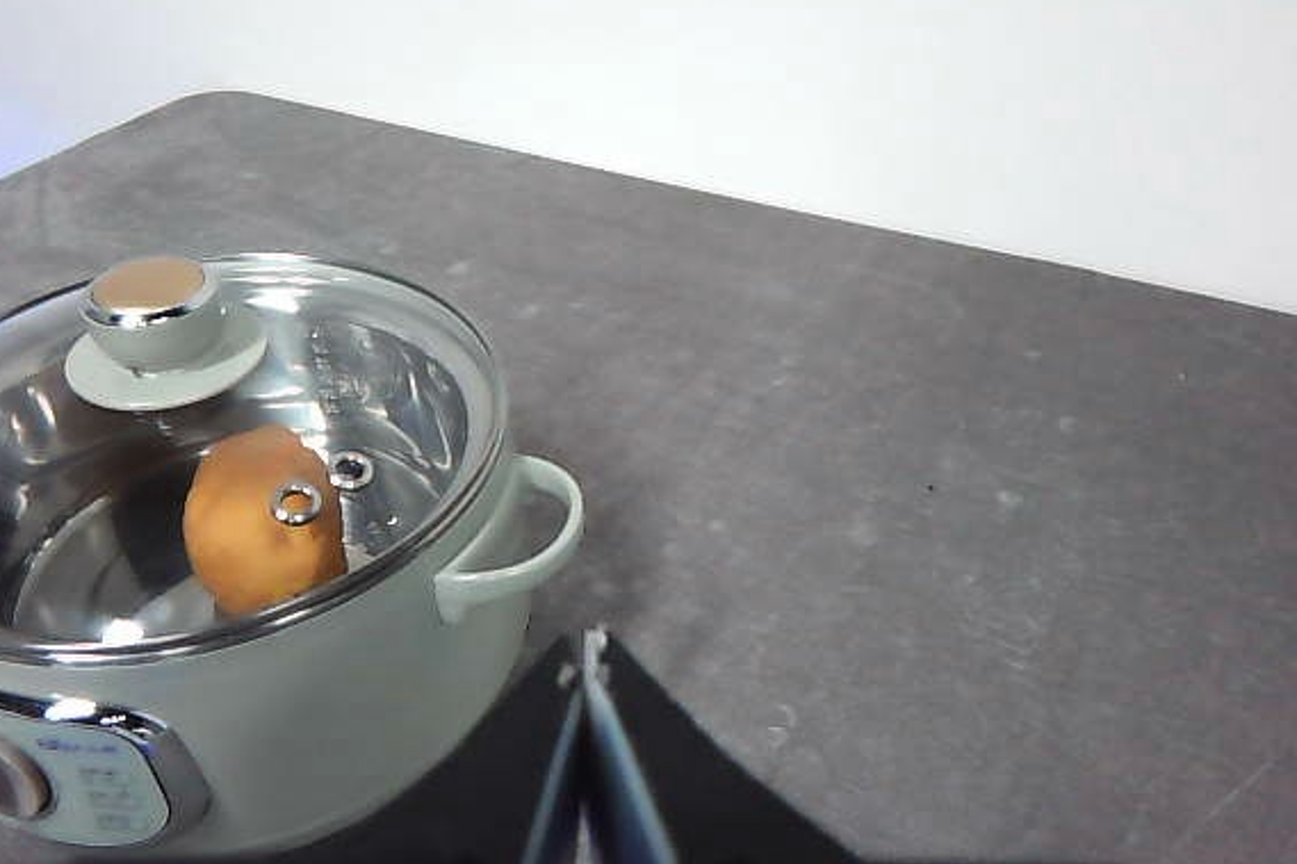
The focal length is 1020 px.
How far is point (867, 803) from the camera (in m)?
0.42
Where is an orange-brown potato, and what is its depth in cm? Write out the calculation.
Position in the image: (265, 520)
Edges: (185, 547), (333, 488)
Apparent size = √((333 - 185)² + (547 - 488)²) = 159 px
Actual size ≈ 6.1 cm
Depth = focal length · actual size / apparent size = 1020 · 6.1 / 159 = 39.1 cm
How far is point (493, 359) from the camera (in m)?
0.42
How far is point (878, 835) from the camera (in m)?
0.41
